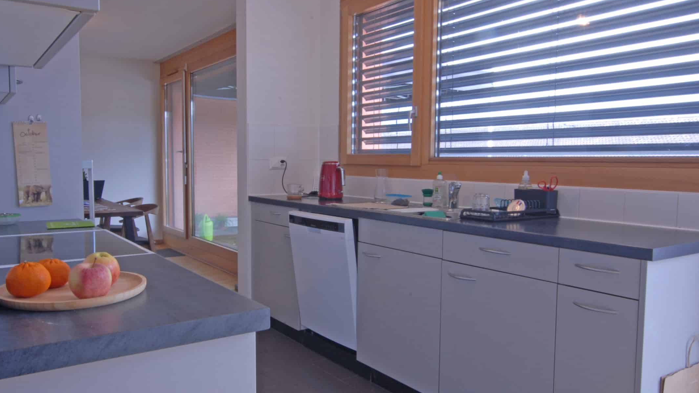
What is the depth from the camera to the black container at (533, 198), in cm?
258.1
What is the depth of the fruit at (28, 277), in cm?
103.5
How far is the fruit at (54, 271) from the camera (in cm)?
110.4
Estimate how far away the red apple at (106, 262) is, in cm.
112.1
